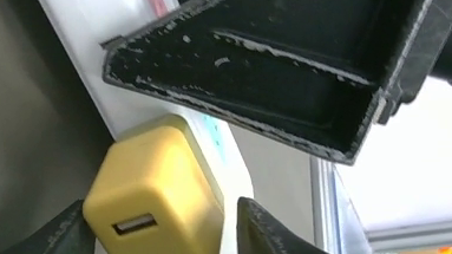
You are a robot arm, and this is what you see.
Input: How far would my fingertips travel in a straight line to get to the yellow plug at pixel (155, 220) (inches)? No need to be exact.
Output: 1 inch
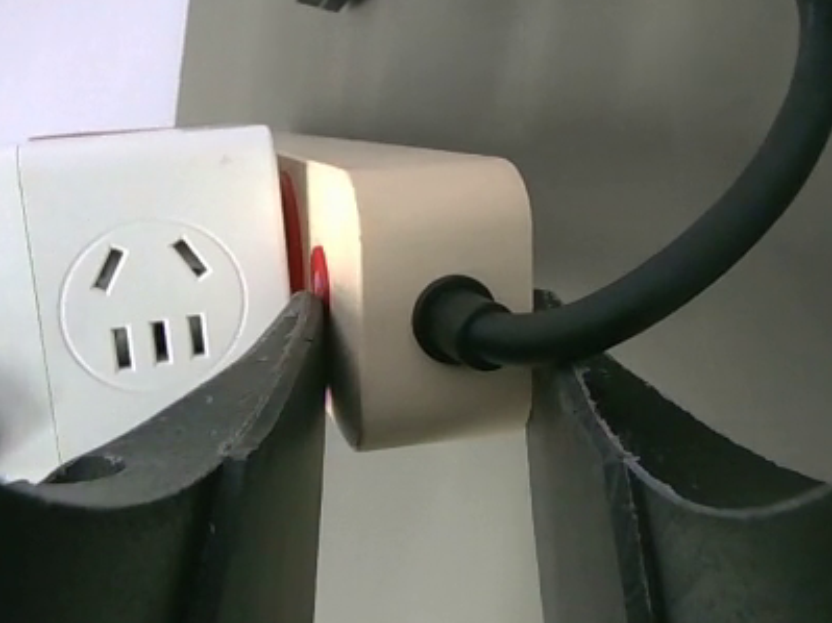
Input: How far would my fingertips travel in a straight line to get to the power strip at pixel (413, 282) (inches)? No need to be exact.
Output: 1 inch
